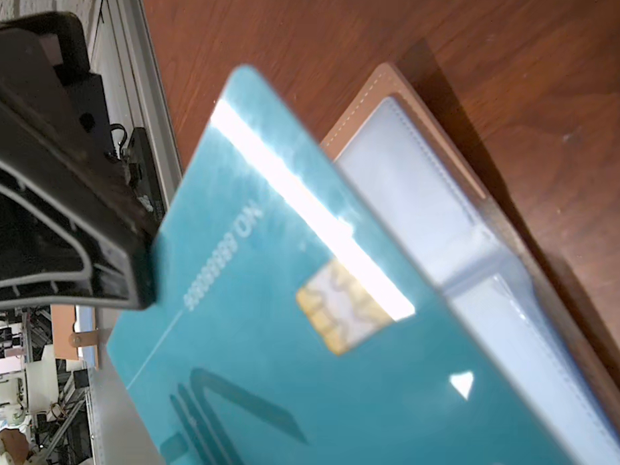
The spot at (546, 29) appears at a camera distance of 146mm.
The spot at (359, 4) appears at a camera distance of 197mm.
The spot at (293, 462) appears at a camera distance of 89mm.
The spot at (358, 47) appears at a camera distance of 200mm.
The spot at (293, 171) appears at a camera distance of 74mm.
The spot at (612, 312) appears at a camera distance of 140mm.
